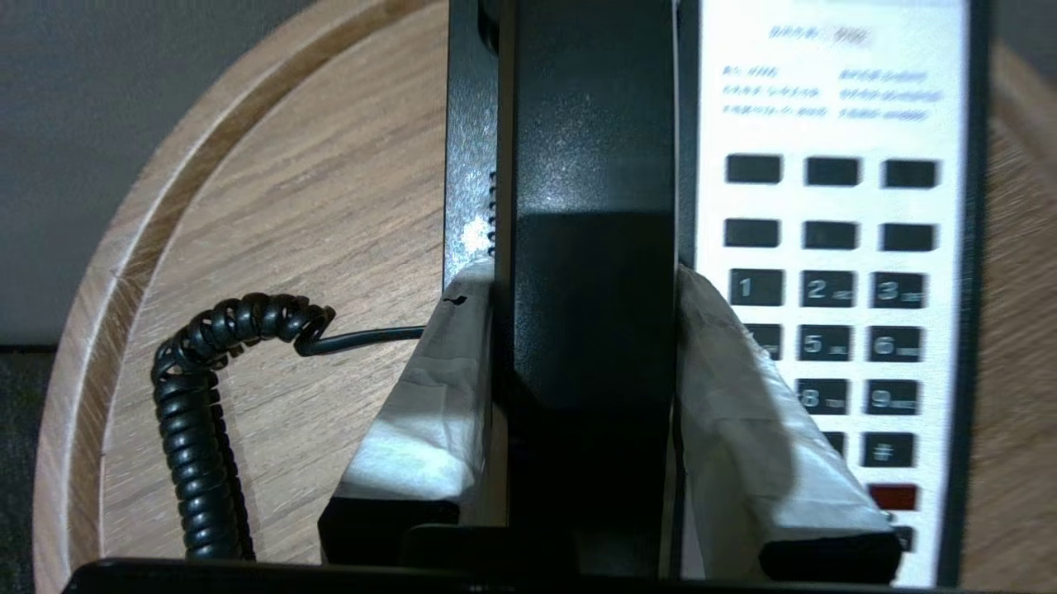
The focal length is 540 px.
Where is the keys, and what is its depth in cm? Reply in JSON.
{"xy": [825, 289], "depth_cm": 14.5}
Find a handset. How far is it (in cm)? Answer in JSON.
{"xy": [590, 148], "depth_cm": 11.9}
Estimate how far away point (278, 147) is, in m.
0.19
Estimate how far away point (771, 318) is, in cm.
14.5
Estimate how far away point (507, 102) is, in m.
0.12
